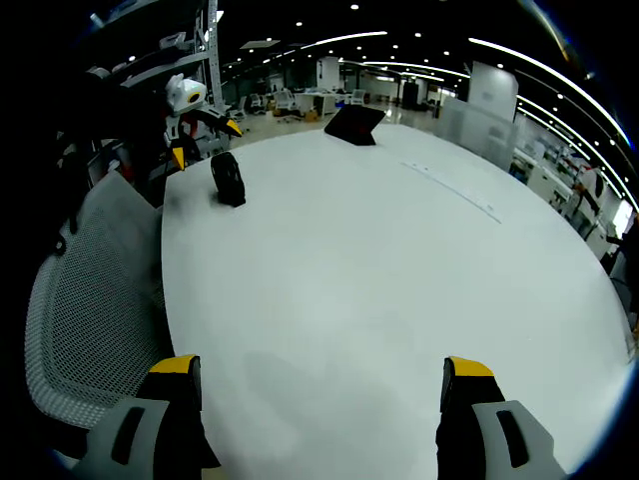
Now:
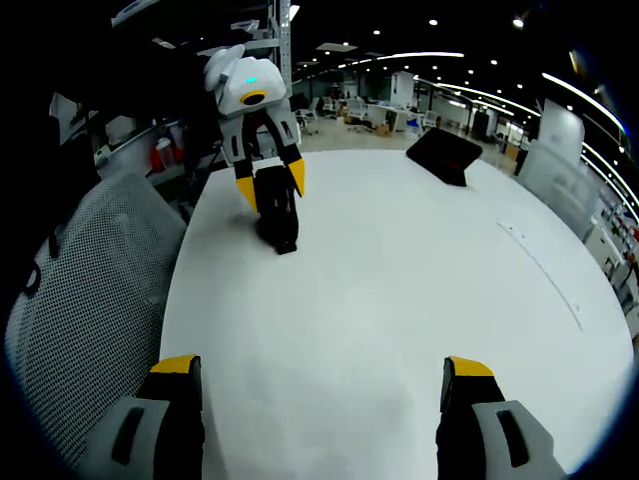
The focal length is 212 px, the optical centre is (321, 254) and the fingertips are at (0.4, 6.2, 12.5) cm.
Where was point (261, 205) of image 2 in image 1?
[218, 177]
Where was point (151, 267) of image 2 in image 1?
[141, 259]
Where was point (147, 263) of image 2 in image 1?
[137, 255]
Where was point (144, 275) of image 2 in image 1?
[136, 266]
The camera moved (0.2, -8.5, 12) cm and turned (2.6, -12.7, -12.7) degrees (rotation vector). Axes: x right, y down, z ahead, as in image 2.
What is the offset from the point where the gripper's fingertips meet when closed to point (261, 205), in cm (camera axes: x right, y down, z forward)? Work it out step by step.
Same point in image 1: (218, 177)
Lens distortion: too large to triangulate
Depth ≈ 24.8 cm
Right of the camera ≈ -7.4 cm
Down from the camera ≈ -6.0 cm
Offset = (right, down, depth) - fingertips = (-7.4, -6.0, 24.8) - (0.4, 6.2, 12.5) = (-7.8, -12.2, 12.3) cm
Between the fingers? no
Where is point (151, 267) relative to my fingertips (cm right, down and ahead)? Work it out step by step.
Same point in image 1: (141, 259)
Lens distortion: too large to triangulate
Depth ≈ 21.9 cm
Right of the camera ≈ -23.2 cm
Down from the camera ≈ 1.8 cm
Offset = (right, down, depth) - fingertips = (-23.2, 1.8, 21.9) - (0.4, 6.2, 12.5) = (-23.6, -4.4, 9.4) cm
Between the fingers? no
